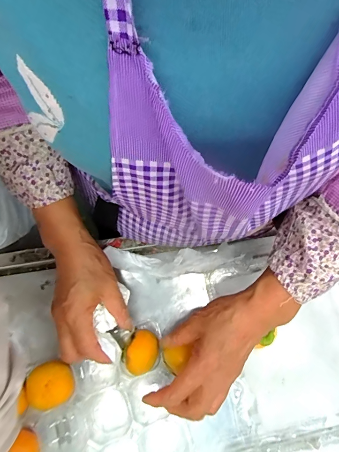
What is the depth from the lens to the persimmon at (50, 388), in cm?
36.9
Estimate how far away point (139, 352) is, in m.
0.37
